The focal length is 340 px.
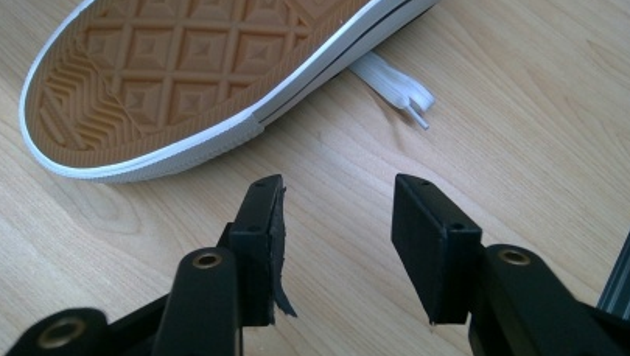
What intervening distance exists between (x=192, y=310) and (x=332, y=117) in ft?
0.513

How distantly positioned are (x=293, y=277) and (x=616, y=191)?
0.205m

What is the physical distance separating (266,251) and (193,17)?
116 mm

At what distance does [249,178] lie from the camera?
181 millimetres

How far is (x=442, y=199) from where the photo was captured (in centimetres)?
8.6

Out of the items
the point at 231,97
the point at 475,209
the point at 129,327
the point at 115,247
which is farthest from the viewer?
the point at 475,209

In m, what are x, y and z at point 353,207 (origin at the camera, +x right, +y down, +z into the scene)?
(0.021, 0.016, 0.185)

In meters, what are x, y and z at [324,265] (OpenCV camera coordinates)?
(0.005, 0.045, 0.174)

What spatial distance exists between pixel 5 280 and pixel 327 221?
0.154 meters

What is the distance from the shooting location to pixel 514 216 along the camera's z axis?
0.196 meters

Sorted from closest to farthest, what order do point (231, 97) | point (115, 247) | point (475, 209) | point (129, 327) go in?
point (129, 327) → point (231, 97) → point (115, 247) → point (475, 209)

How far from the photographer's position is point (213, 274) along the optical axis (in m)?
0.065

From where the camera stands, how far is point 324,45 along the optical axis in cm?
13.8

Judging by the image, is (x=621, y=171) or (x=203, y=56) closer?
(x=203, y=56)

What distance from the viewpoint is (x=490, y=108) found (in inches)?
8.44

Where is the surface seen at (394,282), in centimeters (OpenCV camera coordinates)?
(4.1, 5.4, 17.6)

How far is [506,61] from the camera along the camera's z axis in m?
0.227

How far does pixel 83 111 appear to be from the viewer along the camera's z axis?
14.1cm

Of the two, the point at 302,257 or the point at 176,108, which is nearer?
the point at 176,108

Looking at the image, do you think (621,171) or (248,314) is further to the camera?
(621,171)

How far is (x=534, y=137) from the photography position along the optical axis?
213mm

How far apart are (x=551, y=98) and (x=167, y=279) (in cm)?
25.6

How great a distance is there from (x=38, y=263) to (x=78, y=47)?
102 mm
